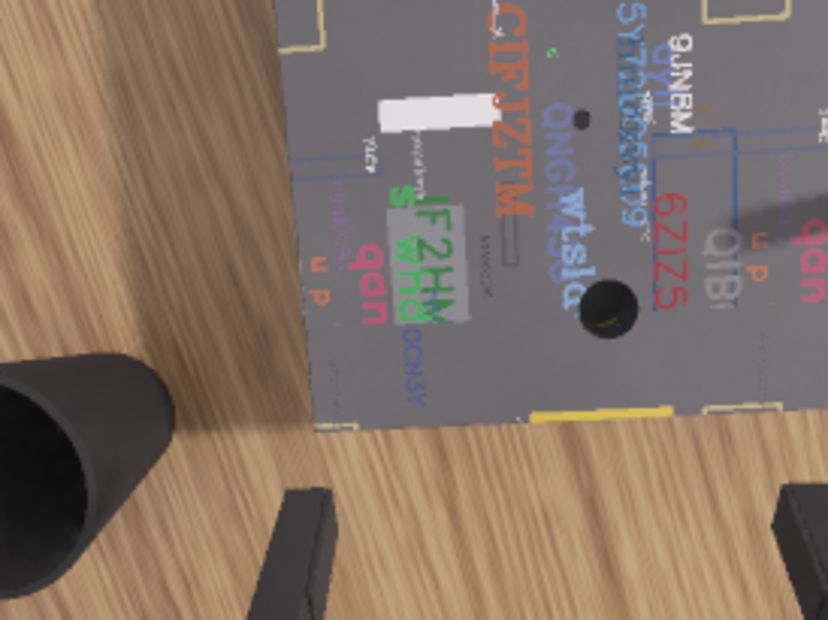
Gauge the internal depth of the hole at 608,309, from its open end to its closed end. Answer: around 4 cm
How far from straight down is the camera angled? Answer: around 9 deg
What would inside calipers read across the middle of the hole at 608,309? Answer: around 2 cm
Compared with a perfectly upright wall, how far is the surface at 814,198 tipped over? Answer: around 90 deg
